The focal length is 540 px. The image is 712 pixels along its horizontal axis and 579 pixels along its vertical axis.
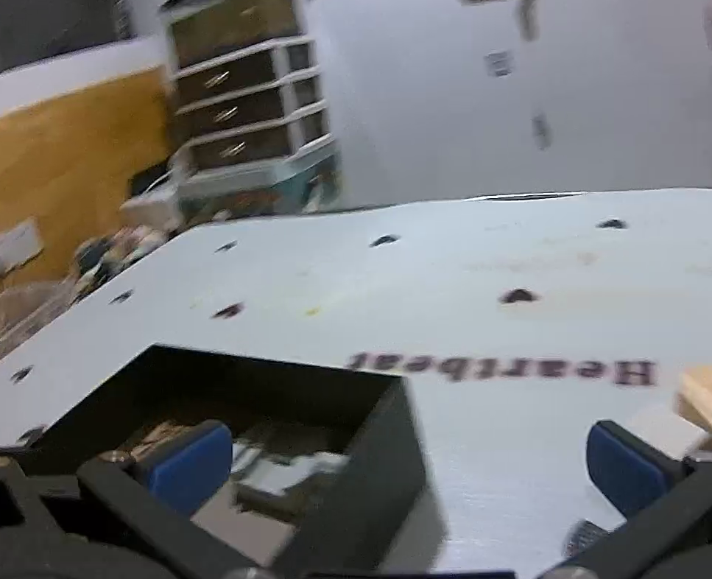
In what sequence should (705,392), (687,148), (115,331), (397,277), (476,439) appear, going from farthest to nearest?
(687,148), (115,331), (397,277), (476,439), (705,392)

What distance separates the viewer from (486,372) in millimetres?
358

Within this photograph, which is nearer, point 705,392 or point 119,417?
point 705,392

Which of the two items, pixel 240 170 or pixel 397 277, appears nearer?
pixel 397 277

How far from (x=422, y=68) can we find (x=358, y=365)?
105.1cm

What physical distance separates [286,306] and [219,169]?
3.027ft

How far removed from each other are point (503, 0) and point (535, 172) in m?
0.420

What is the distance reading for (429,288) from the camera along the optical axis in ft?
1.622

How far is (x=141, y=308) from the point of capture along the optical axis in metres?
0.630

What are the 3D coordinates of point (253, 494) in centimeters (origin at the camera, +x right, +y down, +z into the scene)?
(-5.9, 11.3, 28.8)

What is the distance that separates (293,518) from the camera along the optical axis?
0.909ft

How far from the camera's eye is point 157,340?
53.5 centimetres

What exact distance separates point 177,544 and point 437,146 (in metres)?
1.342

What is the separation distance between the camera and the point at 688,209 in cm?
50.6

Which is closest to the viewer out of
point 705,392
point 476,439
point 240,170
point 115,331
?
point 705,392

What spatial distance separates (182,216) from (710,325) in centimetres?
127.1

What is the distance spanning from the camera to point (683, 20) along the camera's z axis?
3.041 ft

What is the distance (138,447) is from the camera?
333 millimetres

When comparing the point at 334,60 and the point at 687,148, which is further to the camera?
the point at 334,60

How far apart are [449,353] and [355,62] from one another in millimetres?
1121

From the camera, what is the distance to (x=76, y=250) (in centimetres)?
131.0

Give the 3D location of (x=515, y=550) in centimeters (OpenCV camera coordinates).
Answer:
(7.1, 12.1, 22.5)

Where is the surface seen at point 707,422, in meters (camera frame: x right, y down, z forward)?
(0.173, 0.067, 0.226)
